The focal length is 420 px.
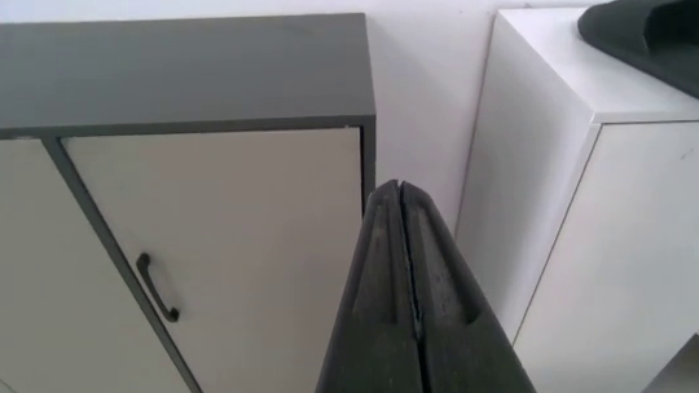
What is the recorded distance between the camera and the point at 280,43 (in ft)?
1.784

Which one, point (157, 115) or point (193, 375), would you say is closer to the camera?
point (157, 115)

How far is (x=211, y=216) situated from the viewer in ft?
1.473

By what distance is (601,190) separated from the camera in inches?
16.76

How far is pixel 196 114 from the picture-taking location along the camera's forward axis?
1.332ft

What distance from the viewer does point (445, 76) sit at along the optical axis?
2.188 ft

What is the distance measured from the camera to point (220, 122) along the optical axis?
1.292 ft

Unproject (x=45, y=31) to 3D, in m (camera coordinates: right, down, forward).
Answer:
(-0.416, -0.226, 0.601)

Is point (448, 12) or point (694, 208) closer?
point (694, 208)

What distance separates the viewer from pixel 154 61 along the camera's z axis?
1.702 ft

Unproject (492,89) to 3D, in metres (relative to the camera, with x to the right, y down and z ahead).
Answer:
(0.207, -0.154, 0.609)

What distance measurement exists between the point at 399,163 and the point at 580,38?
13.73 inches

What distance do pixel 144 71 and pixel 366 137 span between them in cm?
28.3

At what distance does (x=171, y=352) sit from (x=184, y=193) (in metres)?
0.289

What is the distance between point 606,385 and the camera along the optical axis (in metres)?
0.679

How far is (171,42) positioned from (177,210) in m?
0.249

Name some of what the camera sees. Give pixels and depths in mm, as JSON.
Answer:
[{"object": "cabinet door", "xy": [211, 260], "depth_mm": 487}]
